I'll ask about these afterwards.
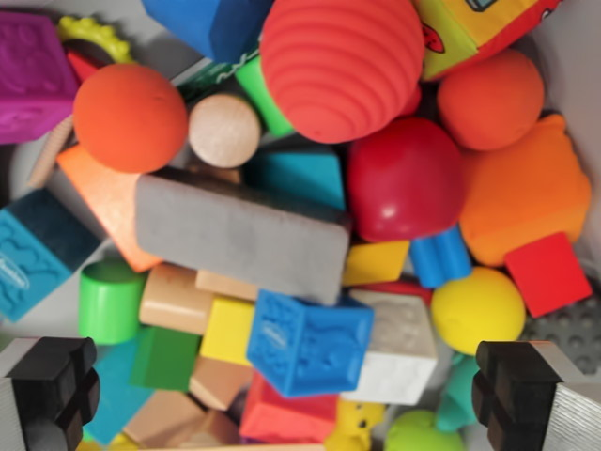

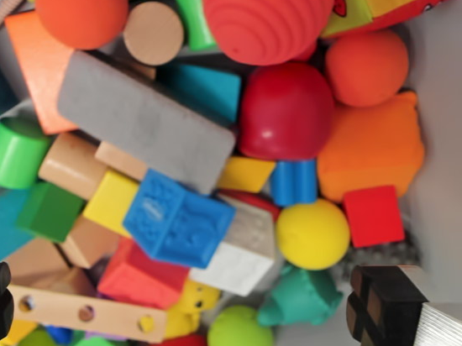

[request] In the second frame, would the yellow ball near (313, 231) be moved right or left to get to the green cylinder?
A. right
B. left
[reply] B. left
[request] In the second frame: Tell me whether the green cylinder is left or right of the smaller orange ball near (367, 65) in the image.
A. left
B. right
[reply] A. left
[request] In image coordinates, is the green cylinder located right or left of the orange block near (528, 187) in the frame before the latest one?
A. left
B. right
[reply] A. left
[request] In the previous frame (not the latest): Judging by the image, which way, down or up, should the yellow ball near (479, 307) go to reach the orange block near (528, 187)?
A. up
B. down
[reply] A. up
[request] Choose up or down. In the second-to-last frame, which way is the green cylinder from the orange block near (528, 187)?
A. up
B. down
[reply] B. down
